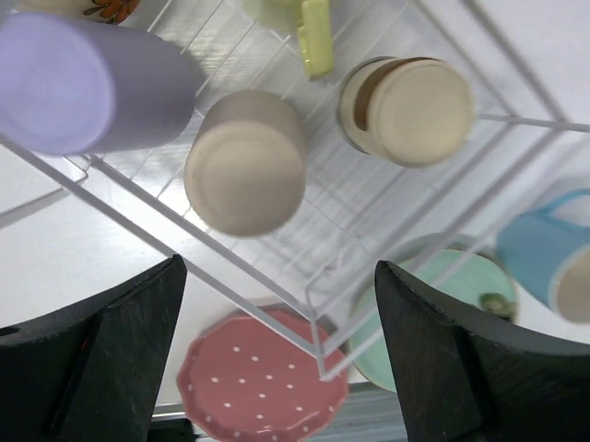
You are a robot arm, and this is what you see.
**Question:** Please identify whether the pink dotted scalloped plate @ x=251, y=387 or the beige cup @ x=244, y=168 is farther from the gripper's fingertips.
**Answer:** the pink dotted scalloped plate

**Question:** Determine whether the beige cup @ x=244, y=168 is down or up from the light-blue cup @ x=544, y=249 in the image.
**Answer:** up

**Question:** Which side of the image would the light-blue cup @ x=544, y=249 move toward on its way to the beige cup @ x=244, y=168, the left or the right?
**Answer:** left

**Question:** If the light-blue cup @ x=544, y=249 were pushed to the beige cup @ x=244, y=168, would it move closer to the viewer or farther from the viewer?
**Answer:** closer

